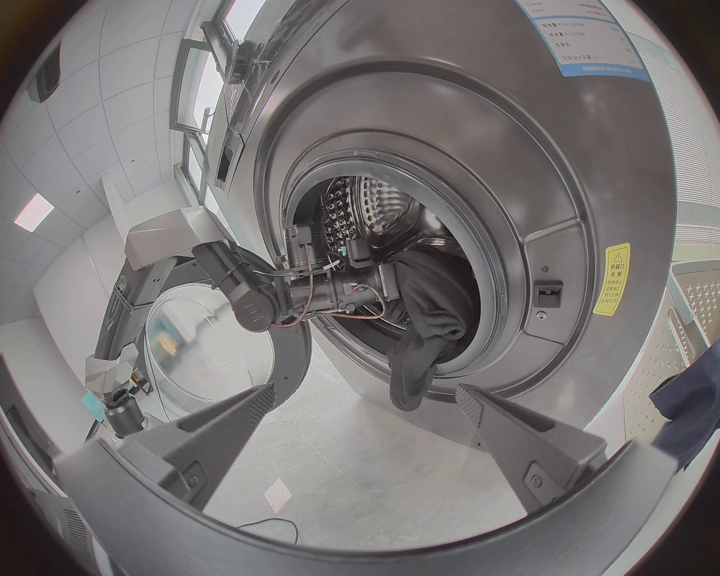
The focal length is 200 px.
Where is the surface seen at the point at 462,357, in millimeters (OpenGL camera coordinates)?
(120, -83, -205)

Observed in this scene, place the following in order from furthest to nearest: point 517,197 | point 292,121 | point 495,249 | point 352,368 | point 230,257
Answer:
point 352,368
point 230,257
point 292,121
point 495,249
point 517,197

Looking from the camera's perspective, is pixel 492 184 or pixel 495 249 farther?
pixel 495 249

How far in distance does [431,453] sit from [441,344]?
38.7cm

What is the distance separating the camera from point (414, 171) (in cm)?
12.6

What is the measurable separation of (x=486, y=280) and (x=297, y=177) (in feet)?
0.71

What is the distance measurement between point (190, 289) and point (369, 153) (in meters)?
0.38

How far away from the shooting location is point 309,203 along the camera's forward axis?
247 millimetres

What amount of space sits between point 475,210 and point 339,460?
0.67 metres

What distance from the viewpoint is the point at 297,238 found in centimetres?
22.4

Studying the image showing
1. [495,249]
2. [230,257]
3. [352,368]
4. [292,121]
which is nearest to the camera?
[495,249]

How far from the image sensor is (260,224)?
31.6 cm

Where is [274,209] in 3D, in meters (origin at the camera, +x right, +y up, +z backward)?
(-0.133, 0.122, -0.275)

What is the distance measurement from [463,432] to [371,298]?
0.36 meters

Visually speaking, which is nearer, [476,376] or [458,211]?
[458,211]

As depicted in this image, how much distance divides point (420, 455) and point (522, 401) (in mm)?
366

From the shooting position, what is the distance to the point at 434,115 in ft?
0.31

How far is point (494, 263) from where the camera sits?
128 millimetres

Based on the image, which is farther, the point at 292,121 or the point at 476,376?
the point at 476,376

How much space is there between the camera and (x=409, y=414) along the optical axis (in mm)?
435

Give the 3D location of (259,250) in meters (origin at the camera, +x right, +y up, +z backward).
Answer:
(-0.221, 0.081, -0.395)

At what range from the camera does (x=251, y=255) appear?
0.34m

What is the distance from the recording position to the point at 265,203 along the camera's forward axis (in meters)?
0.28
